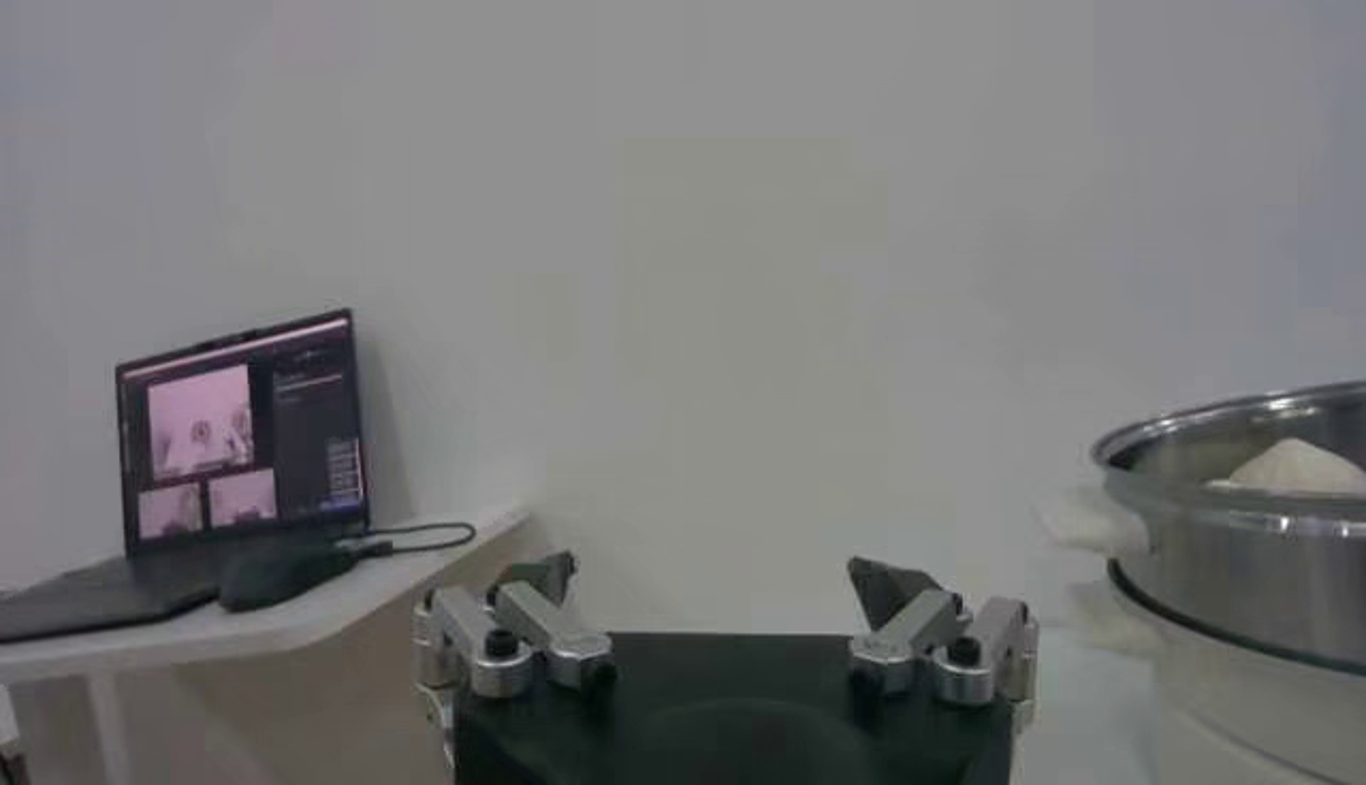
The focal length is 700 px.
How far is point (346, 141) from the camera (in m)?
0.850
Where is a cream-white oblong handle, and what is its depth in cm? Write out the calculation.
Position in the image: (1089, 523)
Edge pixels: (1037, 507), (1147, 532)
Apparent size = sqrt((1147 - 1037)^2 + (532 - 507)^2) = 113 px
Physical size: about 6.0 cm
Depth = focal length * physical size / apparent size = 700 * 6.0 / 113 = 37.2 cm
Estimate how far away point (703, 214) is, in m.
0.748
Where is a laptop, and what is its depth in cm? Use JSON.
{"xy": [240, 408], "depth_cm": 87.3}
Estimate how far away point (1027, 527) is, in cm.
68.3
